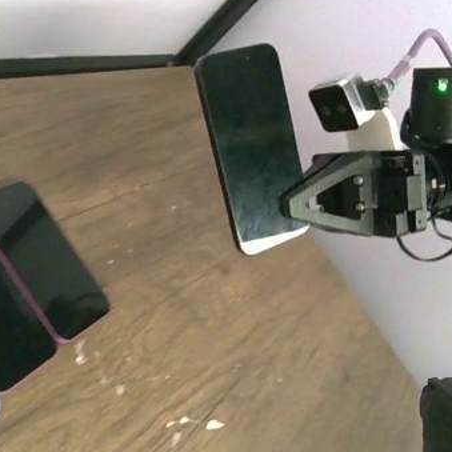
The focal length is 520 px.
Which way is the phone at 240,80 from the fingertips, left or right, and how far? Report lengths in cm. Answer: About 4.8 centimeters right, I think.
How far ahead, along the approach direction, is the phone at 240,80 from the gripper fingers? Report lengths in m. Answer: The phone at 240,80: 0.304 meters.
